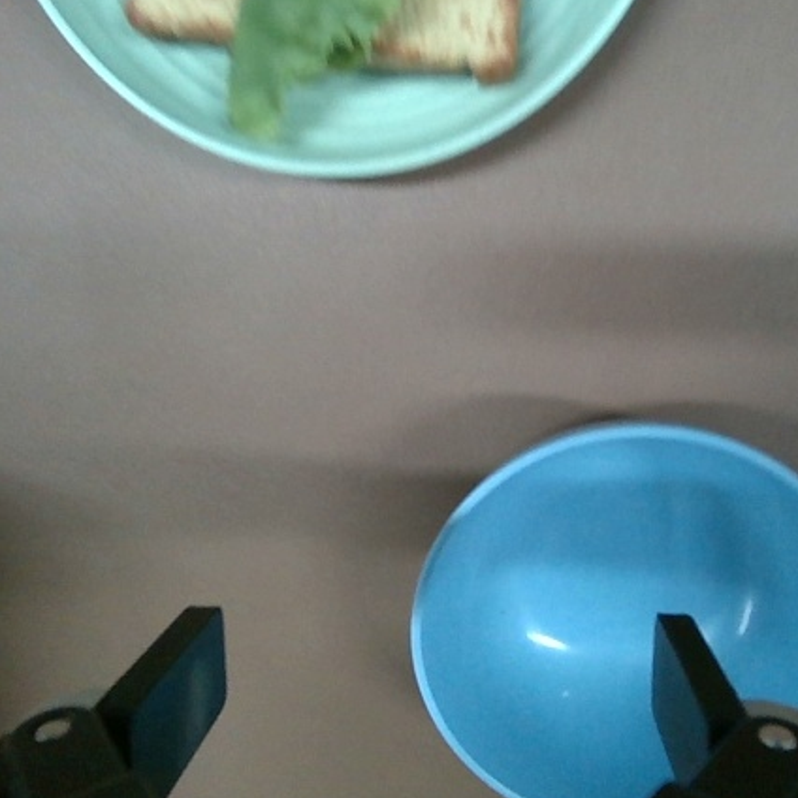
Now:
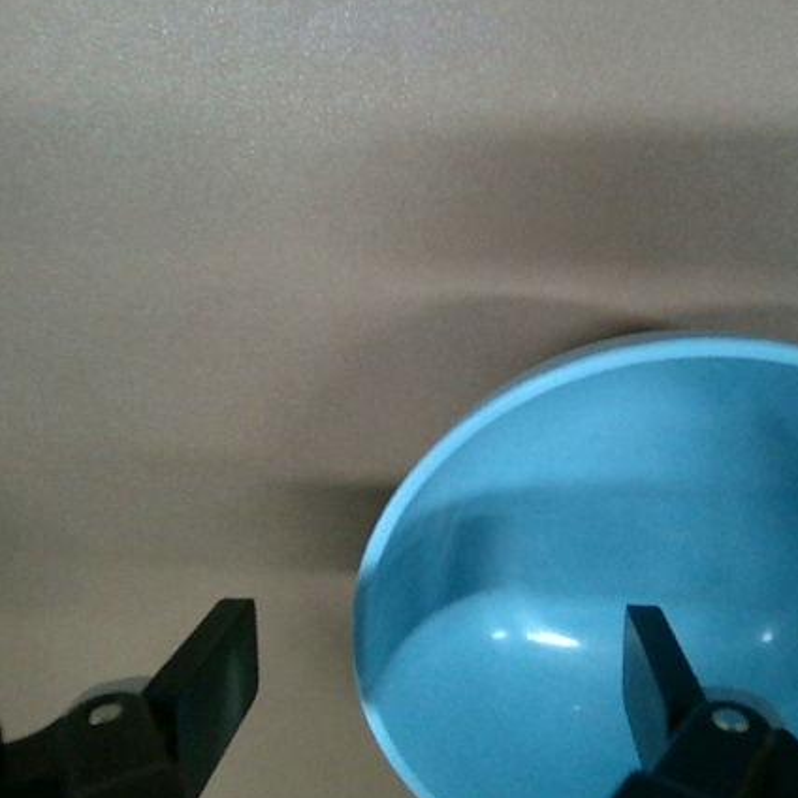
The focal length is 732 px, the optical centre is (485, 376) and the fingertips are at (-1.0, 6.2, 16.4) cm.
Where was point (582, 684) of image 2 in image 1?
[571, 675]
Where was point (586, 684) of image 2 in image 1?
[574, 675]
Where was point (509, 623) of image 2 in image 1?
[516, 624]
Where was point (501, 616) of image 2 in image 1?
[511, 618]
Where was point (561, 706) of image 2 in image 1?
[555, 692]
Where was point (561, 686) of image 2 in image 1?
[555, 676]
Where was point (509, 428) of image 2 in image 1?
[520, 483]
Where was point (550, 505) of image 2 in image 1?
[549, 544]
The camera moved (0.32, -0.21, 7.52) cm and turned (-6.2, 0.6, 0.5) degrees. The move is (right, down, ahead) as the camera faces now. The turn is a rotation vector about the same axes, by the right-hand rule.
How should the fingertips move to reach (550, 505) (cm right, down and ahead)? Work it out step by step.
In image 1: (549, 544)
Lens distortion: small
With the camera's turn undone = (549, 544) rotated by (6.2, -0.6, -0.5) degrees = (541, 462)
Shift in y = 462 - 505 = -43 px
Pixels from centre = 462 - 376 = 86 px
Depth = (focal length * move down - pixels from centre * move ahead) / shift = (732 * (-0.21) - 86 * 7.52) / (-43) = (-153.72 - 646.72) / (-43) = -800.44 / (-43) = 18.6 cm
Right of the camera = (x - centre x) * depth / focal length = (550 - 485) * 18.6 / 732 = 1.7 cm
Down from the camera = (y - centre y) * depth / focal length = (505 - 376) * 18.6 / 732 = 3.3 cm
Offset = (right, down, depth) - fingertips = (1.7, 3.3, 18.6) - (-1.0, 6.2, 16.4) = (2.7, -2.9, 2.2) cm
Would the fingertips close on that exact spot? no
